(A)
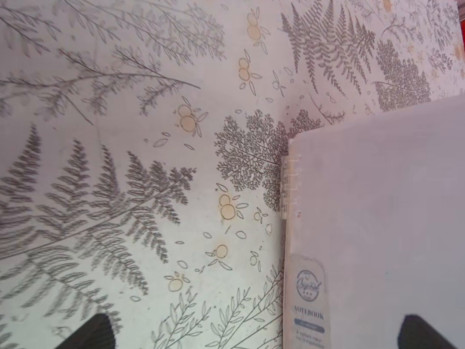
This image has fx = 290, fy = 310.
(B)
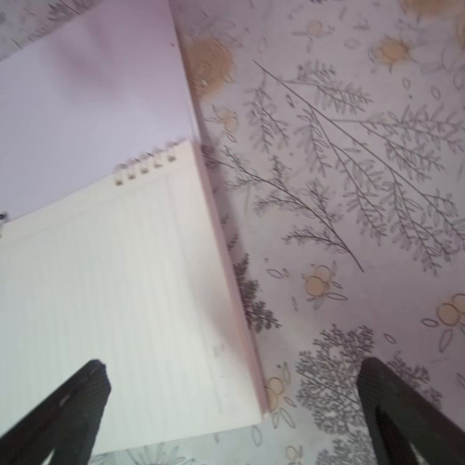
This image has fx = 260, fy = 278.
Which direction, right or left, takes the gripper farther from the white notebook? right
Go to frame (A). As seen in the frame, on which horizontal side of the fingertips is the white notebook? right
